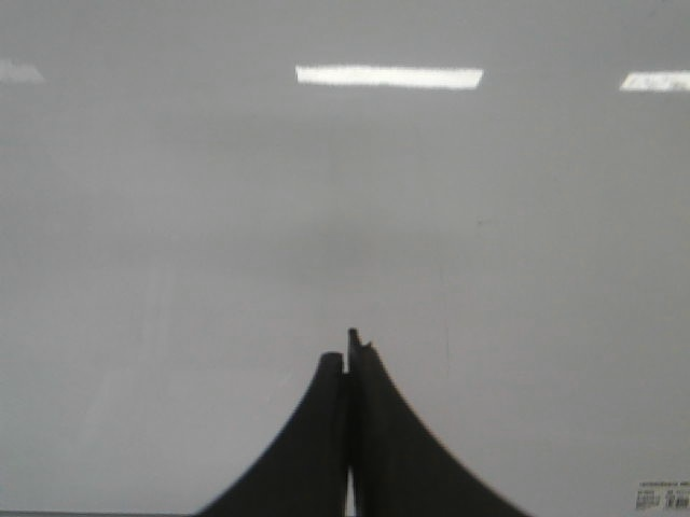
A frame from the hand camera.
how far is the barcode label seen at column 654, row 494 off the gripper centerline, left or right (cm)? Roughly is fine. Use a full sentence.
In the left-right direction, the barcode label seen at column 654, row 494 is displaced from the claw by 23 cm to the right.
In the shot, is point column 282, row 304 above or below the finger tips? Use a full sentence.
In the shot, point column 282, row 304 is above the finger tips.
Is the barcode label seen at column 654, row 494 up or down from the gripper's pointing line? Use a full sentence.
For pointing at the barcode label seen at column 654, row 494, the required vertical shift in the gripper's frame is down.
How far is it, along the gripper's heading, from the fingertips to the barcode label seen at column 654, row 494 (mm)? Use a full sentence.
The gripper's remaining advance to be level with the barcode label seen at column 654, row 494 is 216 mm.
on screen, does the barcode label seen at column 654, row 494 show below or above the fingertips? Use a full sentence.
In the picture, the barcode label seen at column 654, row 494 is below the fingertips.
